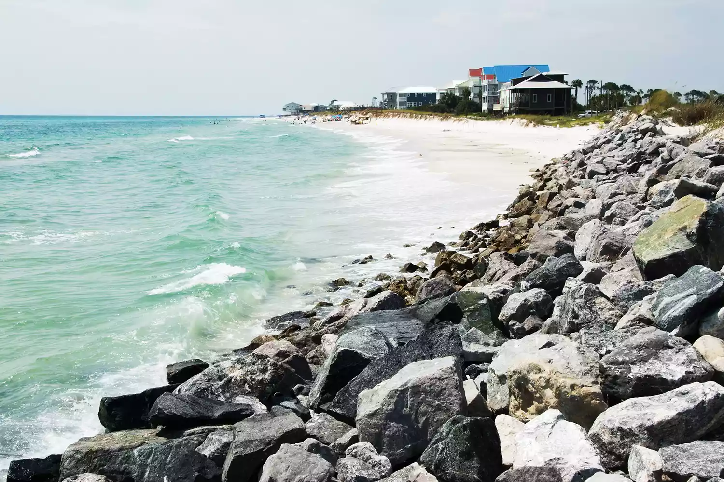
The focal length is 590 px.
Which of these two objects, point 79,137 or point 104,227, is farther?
point 79,137

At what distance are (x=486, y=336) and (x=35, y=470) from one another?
13.2ft

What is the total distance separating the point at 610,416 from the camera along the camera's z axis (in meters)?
3.38

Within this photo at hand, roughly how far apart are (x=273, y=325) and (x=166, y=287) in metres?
2.91

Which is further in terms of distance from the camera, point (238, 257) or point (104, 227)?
point (104, 227)

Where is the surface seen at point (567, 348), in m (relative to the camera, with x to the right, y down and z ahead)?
(1.42, 0.75, 4.07)

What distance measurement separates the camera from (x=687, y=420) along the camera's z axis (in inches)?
127

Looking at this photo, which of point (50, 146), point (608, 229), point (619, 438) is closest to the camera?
point (619, 438)

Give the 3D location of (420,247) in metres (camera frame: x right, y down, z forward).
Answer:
(1.27, 0.15, 12.85)

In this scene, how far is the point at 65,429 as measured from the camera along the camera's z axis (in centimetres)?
583

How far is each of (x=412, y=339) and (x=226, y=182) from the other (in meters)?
22.9

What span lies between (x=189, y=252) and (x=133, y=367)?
6279mm

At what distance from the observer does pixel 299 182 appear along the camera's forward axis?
2538 cm

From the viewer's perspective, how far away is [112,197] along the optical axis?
22.6 m

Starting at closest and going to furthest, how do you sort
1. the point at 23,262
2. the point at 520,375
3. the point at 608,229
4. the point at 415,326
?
the point at 520,375, the point at 415,326, the point at 608,229, the point at 23,262

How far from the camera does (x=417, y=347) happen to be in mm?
5043

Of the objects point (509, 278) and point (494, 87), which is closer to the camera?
point (509, 278)

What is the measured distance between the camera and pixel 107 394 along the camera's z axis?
6.57m

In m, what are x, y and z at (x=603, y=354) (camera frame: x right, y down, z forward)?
(1.71, 0.80, 4.16)

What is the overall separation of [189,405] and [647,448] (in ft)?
11.1

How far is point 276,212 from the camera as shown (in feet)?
60.9

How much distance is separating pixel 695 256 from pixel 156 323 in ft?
23.5

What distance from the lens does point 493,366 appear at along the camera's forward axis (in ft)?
14.7
